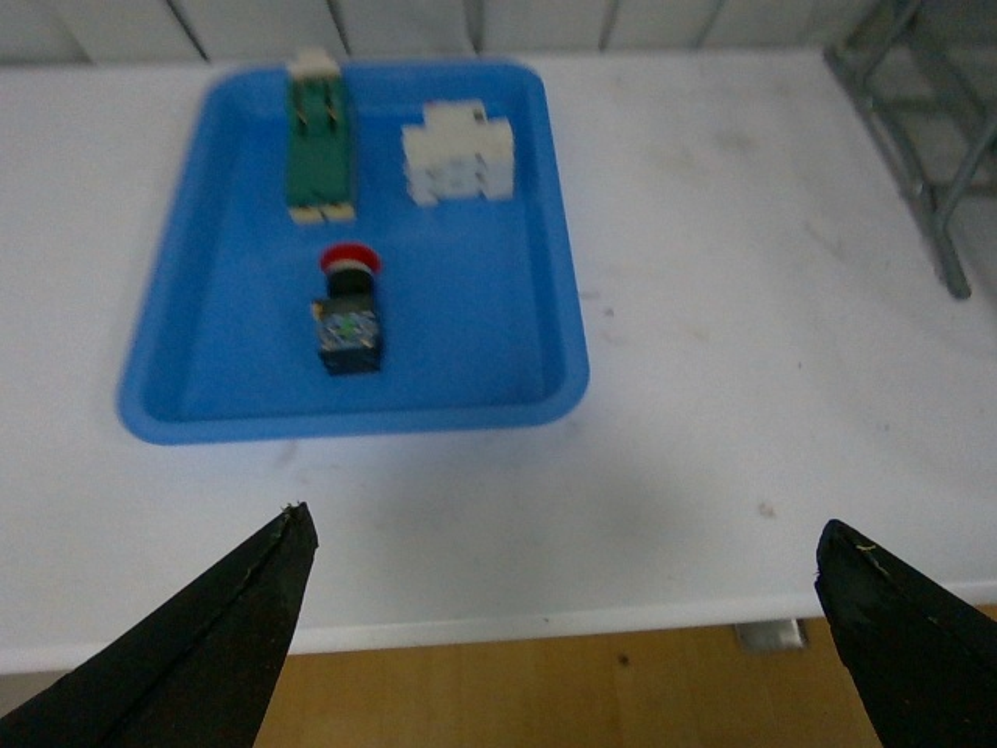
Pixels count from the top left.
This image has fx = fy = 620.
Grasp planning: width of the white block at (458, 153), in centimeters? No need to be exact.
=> 7 cm
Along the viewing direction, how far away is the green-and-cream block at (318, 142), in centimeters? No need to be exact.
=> 42 cm
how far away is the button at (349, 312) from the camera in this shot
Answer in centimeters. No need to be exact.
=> 35 cm
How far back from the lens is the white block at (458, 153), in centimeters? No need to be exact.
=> 41 cm
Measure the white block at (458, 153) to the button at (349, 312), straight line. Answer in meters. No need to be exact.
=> 0.14 m
